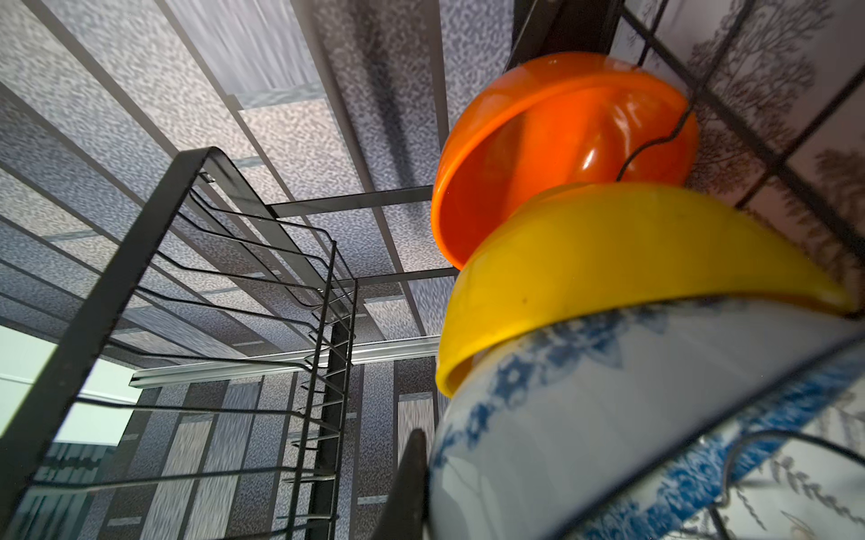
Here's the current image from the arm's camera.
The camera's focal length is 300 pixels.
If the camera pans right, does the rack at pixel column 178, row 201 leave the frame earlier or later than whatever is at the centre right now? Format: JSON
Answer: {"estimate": "earlier"}
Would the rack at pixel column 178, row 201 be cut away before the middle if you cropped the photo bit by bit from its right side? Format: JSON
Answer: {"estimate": "no"}
